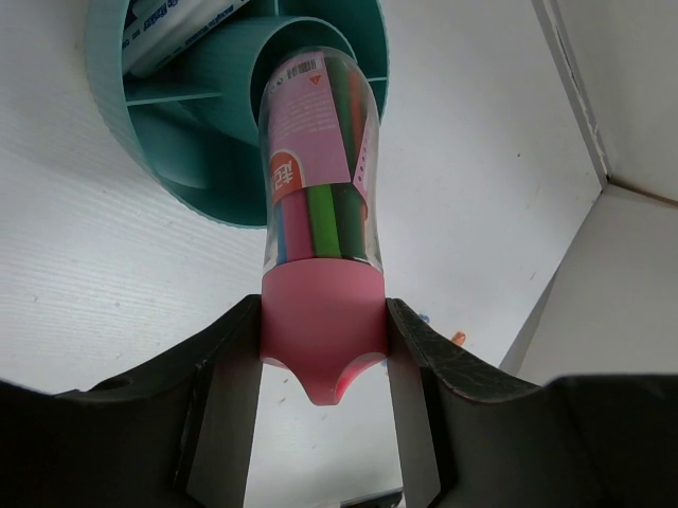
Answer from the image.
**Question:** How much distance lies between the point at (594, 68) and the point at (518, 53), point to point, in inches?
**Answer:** 7.4

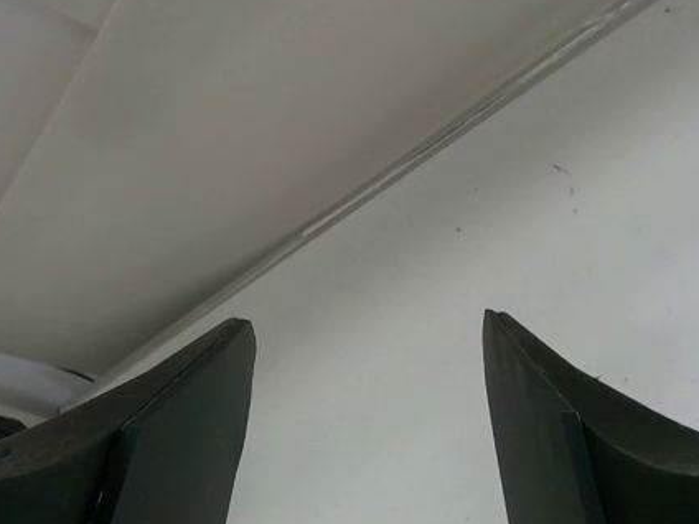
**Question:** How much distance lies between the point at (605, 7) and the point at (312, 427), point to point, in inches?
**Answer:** 19.2

